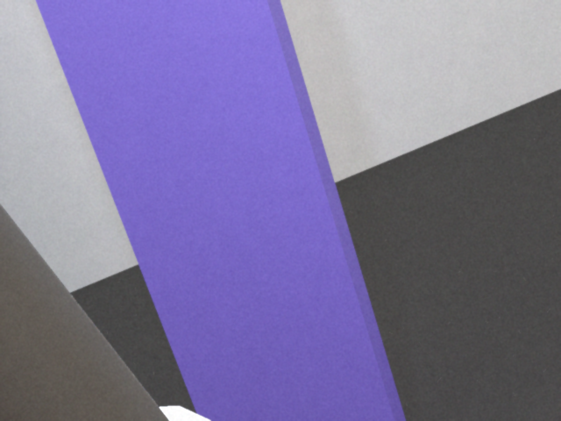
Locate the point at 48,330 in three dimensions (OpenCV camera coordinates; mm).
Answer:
(-64, 33, 311)

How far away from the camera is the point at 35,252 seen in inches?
12.56

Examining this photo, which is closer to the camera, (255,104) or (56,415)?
(56,415)

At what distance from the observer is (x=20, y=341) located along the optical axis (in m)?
0.305

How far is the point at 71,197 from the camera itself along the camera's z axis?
8.279ft

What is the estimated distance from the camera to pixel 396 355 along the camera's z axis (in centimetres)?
196.3

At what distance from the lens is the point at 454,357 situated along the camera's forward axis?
190.7 centimetres

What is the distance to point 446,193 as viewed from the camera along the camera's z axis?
2485mm

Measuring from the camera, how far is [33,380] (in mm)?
309

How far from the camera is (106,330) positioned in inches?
93.33

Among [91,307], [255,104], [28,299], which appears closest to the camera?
[28,299]

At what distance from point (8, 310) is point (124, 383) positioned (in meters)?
0.046

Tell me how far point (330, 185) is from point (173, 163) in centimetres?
18.8

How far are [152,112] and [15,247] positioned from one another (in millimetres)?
1013

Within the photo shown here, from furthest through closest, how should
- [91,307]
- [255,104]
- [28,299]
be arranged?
[91,307] > [255,104] > [28,299]

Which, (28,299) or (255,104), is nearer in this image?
(28,299)

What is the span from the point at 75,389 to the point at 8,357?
22mm

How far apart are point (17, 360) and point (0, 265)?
0.088 ft

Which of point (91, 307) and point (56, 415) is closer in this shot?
point (56, 415)

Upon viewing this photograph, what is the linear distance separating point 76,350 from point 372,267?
197.8 centimetres

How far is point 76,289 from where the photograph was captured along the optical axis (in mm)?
2596

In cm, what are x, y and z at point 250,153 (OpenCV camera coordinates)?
(-3.5, -6.7, 130.4)

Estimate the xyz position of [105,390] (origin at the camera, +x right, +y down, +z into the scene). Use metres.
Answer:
(-0.050, 0.052, 0.323)
